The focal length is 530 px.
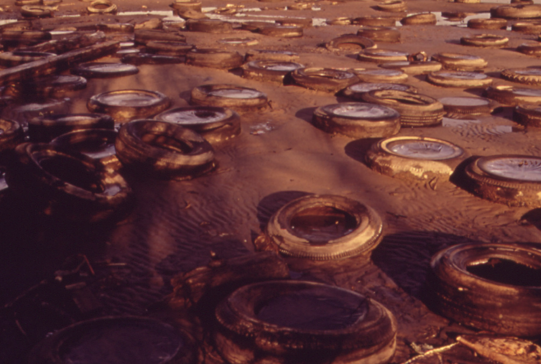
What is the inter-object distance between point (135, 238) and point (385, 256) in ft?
8.49

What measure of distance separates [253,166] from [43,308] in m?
3.78

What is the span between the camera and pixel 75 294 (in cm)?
446

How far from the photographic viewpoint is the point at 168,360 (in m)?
3.57

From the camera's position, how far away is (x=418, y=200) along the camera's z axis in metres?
6.55

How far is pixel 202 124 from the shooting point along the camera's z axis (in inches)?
314

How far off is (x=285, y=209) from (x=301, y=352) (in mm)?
2200

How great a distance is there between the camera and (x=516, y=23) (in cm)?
1865

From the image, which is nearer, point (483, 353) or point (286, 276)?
point (483, 353)

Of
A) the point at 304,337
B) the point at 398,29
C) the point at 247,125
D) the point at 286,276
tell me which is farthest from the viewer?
the point at 398,29

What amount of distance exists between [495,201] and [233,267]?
3559mm

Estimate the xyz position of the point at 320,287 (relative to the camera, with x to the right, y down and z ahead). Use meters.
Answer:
(0.42, 0.87, 4.38)

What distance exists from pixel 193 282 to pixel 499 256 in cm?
271

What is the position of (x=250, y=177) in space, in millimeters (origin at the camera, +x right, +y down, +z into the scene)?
(-265, -62, 7122)

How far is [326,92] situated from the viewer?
11.0 meters

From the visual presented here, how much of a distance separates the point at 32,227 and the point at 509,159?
5.93 m

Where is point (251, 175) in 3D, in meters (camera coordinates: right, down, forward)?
(-0.26, -0.10, 7.20)

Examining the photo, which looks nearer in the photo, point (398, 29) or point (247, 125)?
point (247, 125)

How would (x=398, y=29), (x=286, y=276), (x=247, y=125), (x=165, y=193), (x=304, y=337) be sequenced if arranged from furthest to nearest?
(x=398, y=29) → (x=247, y=125) → (x=165, y=193) → (x=286, y=276) → (x=304, y=337)

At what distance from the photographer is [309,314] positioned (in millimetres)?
4121

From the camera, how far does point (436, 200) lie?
6.54 metres

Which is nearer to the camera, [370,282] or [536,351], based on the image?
[536,351]

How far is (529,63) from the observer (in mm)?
14417
